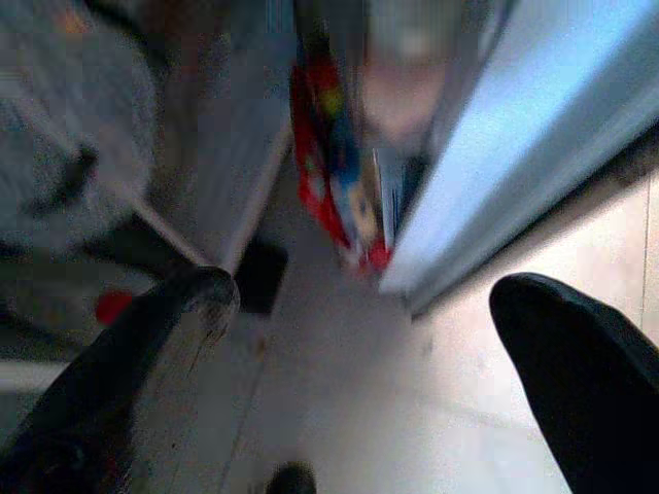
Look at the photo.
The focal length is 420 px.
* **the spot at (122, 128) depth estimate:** 23.4 cm
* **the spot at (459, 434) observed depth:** 63.9 cm
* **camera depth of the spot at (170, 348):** 7.0 cm
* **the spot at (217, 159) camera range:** 67.2 cm
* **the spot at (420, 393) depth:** 65.5 cm
